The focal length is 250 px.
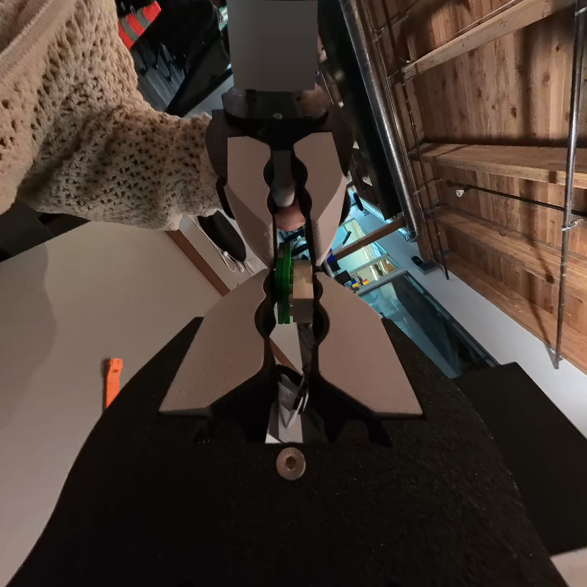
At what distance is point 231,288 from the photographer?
0.71 metres

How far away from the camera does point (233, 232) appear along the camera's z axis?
836 mm

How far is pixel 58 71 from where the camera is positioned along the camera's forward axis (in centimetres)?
17.1

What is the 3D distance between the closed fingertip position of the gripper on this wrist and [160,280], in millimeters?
448

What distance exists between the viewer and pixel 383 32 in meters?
3.77

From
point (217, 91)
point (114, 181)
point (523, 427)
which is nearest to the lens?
point (114, 181)

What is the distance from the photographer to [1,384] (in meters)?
0.23

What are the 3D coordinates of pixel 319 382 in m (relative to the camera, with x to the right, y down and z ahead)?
(0.007, 0.026, 0.070)

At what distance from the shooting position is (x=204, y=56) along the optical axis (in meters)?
0.83

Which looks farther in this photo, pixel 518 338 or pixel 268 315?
pixel 518 338

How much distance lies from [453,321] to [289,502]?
542.6 cm

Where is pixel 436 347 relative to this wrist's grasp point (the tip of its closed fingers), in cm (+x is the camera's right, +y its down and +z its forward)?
(254.2, 97.7, 424.6)

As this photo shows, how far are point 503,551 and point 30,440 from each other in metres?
0.36

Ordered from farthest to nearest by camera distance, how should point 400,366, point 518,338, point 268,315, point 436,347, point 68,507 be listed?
point 436,347
point 518,338
point 268,315
point 400,366
point 68,507

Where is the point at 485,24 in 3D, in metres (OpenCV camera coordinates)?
(1.726, -2.422, 2.216)

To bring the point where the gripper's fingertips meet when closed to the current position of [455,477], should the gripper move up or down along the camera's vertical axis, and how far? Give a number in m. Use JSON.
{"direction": "down", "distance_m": 0.048}

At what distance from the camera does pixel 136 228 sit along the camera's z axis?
1.665 ft

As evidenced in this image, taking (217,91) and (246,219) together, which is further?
(217,91)

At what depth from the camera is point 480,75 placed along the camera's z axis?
2914mm

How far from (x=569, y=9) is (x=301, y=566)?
3.65 metres

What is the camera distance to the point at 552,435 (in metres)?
0.47

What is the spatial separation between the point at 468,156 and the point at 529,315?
260.2 cm

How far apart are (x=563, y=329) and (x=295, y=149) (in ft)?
16.73

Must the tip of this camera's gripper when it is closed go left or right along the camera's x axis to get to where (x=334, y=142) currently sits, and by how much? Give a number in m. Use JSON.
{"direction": "right", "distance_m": 0.025}

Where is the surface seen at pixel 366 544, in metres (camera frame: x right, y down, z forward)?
(0.012, 0.041, 0.040)

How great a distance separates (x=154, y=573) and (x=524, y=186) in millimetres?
4404

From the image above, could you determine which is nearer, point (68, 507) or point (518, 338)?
point (68, 507)
